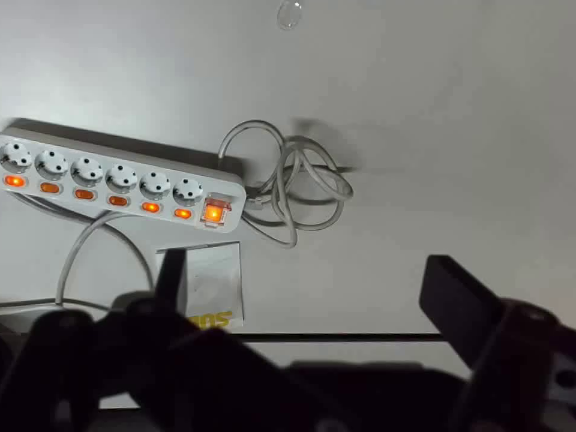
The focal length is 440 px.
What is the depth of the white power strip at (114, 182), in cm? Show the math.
Actual span: about 7.8 cm
Edges: (109, 209), (121, 150)
Span in the image = sqrt((121 - 109)^2 + (209 - 150)^2) = 60 px
Depth = focal length * actual span / span in the image = 440 * 7.8 / 60 = 57.2 cm
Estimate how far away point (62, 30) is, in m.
0.503
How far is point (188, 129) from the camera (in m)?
0.571
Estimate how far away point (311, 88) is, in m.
0.565
